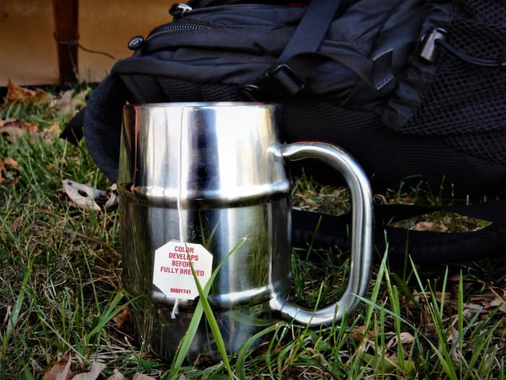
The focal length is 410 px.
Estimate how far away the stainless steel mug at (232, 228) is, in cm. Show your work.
Endpoints: (233, 102), (233, 353)
Real span ~ 10.6 cm
Apparent span = 353 - 102 = 251 px
Distance from the camera = focal length * real span / apparent span = 410 * 10.6 / 251 = 17.3 cm
